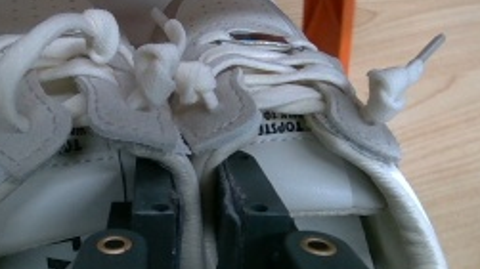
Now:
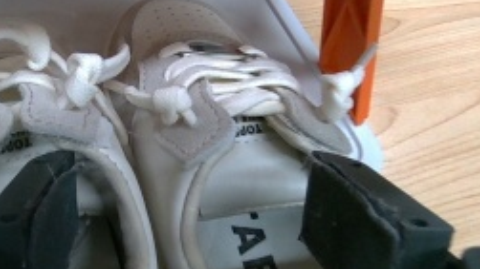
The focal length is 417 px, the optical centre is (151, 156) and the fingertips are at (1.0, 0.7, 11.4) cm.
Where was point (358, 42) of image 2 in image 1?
[335, 33]
